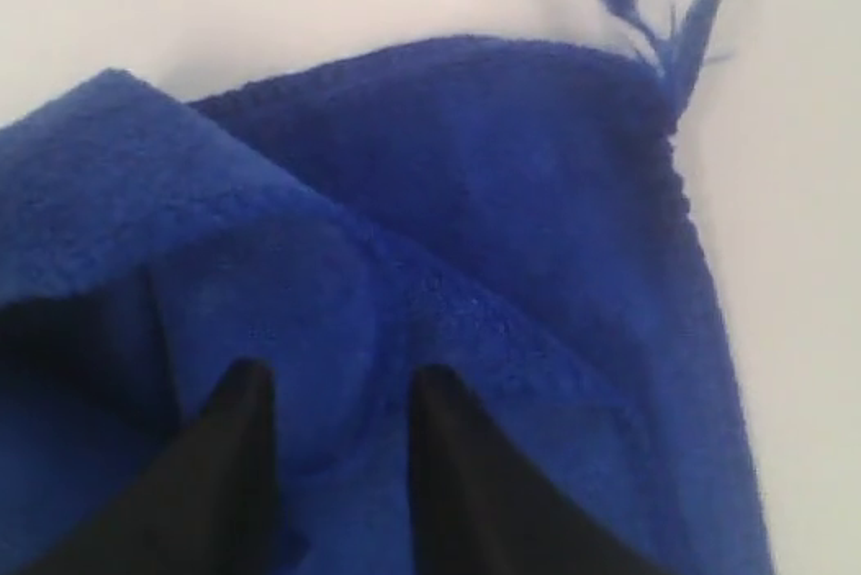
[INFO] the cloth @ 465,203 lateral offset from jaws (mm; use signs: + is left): -25
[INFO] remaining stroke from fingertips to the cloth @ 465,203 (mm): 43
